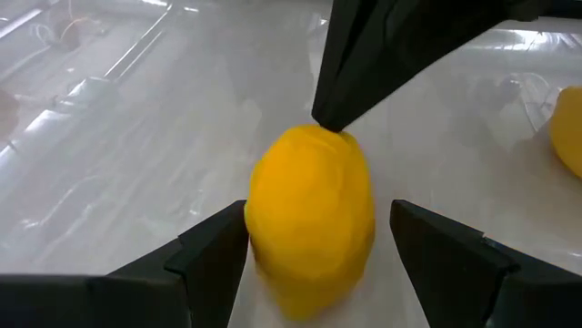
the lemon grip opening (centimetres) = 4.1
the lemon major axis length (centimetres) = 6.2
the lemon distance from lens (centimetres) = 8.3
